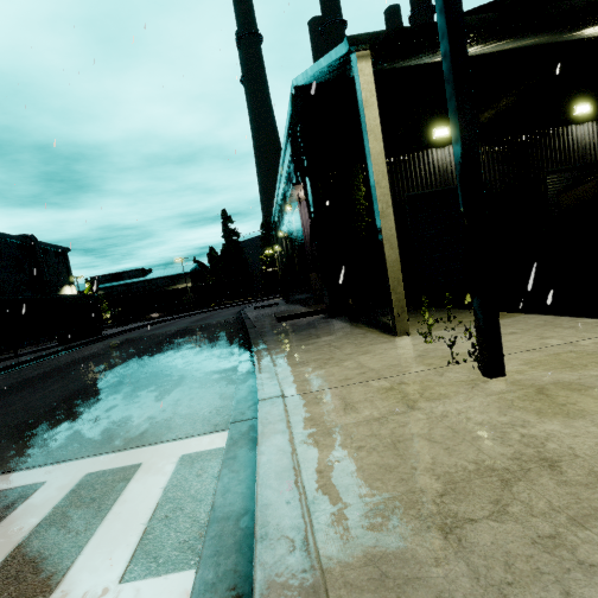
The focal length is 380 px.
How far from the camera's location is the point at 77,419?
6264 mm

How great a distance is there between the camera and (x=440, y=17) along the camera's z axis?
4.06m

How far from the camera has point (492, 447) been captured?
2.64 m

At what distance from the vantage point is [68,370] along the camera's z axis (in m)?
13.4

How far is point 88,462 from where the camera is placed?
4.25 meters

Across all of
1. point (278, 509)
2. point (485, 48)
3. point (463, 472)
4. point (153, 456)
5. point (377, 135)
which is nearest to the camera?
point (278, 509)

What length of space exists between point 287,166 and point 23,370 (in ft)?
51.5

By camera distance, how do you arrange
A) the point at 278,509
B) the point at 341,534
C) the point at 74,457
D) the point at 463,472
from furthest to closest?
the point at 74,457, the point at 463,472, the point at 278,509, the point at 341,534

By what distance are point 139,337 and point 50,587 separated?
24447mm

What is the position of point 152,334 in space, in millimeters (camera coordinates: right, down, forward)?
(-10364, 2548, 26231)

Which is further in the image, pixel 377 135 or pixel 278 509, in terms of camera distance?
pixel 377 135

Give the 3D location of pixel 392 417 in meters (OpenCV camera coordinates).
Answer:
(0.86, 1.11, 3.48)

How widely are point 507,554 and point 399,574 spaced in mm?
496

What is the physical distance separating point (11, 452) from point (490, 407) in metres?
6.12

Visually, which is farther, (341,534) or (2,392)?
(2,392)

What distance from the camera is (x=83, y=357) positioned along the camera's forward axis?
1744 centimetres

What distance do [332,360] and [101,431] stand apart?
3.74 m

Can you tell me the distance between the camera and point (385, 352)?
6.21 m

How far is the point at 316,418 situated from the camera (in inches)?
148

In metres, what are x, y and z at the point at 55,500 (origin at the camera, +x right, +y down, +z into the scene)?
(-2.36, 1.95, 3.42)

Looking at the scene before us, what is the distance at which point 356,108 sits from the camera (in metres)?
13.3

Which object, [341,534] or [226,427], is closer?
[341,534]

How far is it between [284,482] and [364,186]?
12180mm
